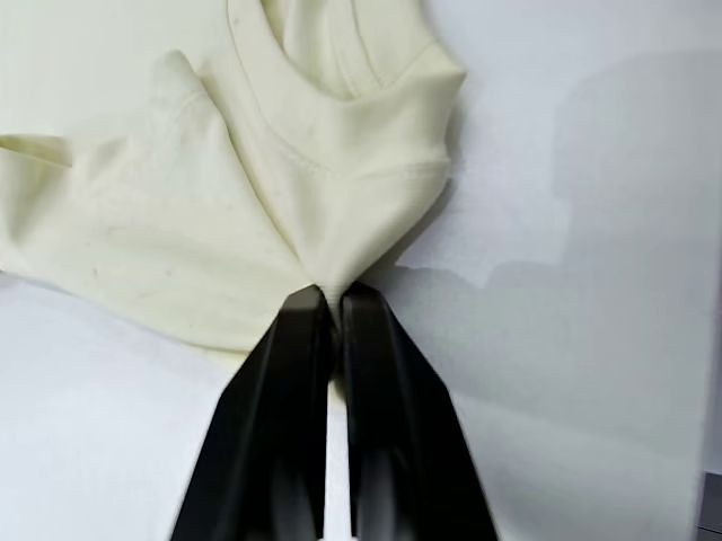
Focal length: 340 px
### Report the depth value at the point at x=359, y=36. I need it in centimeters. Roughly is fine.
about 9 cm

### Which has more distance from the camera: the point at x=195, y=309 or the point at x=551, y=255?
the point at x=195, y=309

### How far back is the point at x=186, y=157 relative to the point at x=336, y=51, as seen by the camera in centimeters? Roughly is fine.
about 2 cm

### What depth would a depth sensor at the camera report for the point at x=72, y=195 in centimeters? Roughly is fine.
about 15 cm

